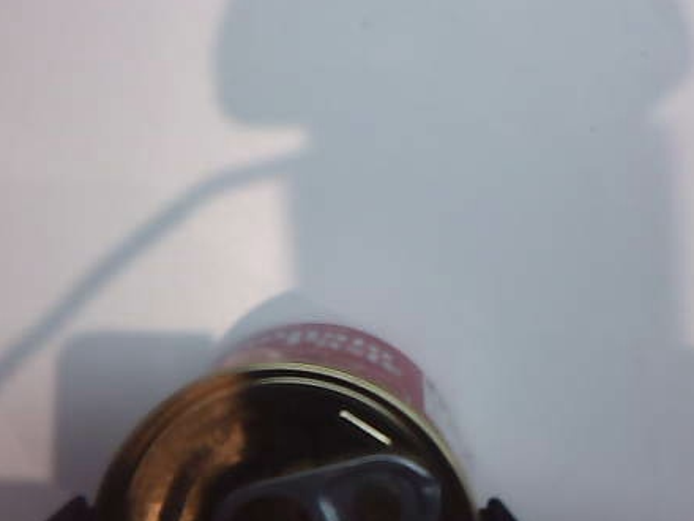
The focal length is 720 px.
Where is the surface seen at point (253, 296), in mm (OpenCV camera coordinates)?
(-18, 7, 135)

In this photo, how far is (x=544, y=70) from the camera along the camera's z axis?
127mm

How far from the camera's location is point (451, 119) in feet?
0.423

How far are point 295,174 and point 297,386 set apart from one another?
47mm

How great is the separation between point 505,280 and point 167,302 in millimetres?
63

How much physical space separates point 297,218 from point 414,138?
26mm

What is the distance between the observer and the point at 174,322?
0.137m

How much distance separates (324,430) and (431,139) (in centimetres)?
5.8

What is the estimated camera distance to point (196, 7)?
0.130 meters

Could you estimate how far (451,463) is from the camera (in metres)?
0.098

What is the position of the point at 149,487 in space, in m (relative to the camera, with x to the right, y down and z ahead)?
(-0.027, 0.031, 0.101)

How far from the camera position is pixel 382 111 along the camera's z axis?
0.426 feet

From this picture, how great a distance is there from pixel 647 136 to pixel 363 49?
5.3 cm

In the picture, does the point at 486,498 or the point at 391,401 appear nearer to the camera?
the point at 391,401

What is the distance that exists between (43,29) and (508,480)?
0.394 feet

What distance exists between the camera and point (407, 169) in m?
0.130

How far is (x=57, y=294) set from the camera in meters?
0.138

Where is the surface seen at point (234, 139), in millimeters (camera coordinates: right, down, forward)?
(-21, -22, 132)

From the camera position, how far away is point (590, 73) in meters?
0.126

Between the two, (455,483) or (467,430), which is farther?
(467,430)

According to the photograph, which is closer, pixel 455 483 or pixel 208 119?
pixel 455 483
